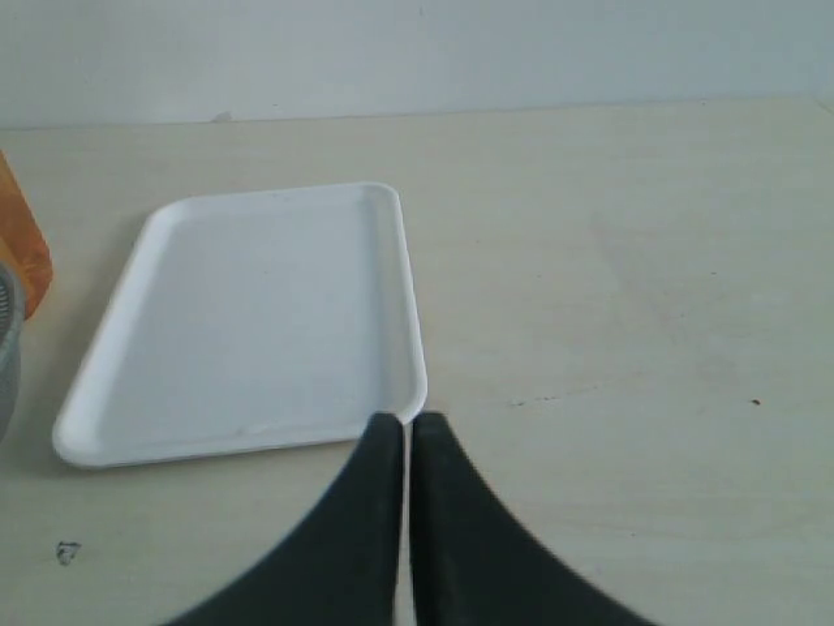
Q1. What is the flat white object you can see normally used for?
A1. Holding or carrying items

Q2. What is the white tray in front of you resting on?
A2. The white tray is resting on a pale wooden surface.

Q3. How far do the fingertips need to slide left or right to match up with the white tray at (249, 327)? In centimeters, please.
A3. 10.0 cm to the left

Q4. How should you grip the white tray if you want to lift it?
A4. By its raised rim, keeping it level

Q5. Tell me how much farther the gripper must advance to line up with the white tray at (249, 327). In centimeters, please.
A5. 26.8 cm

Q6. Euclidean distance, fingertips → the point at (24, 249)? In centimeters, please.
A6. 39.5 cm

